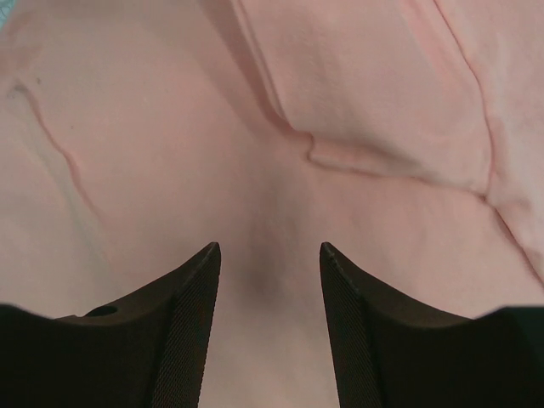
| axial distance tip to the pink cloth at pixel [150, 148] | 8 centimeters |
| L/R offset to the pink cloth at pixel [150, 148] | 7 centimeters left |
